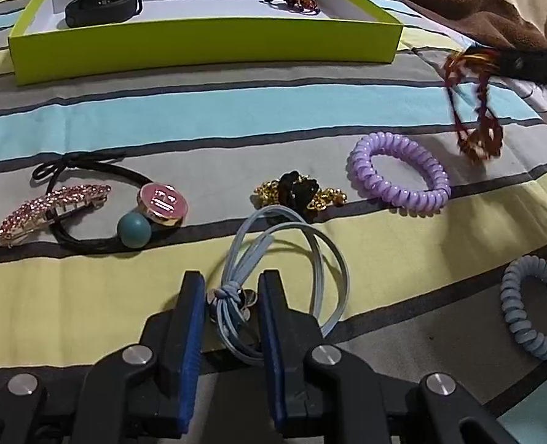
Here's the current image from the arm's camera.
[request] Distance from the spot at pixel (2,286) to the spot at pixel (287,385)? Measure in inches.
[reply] 4.2 inches
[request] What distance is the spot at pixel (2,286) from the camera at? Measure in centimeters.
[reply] 11.1 centimeters
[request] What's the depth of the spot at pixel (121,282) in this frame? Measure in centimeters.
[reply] 12.5 centimeters
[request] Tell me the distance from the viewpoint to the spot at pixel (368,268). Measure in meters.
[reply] 0.145 meters
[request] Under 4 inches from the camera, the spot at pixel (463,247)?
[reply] No
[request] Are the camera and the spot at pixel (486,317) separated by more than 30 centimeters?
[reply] No
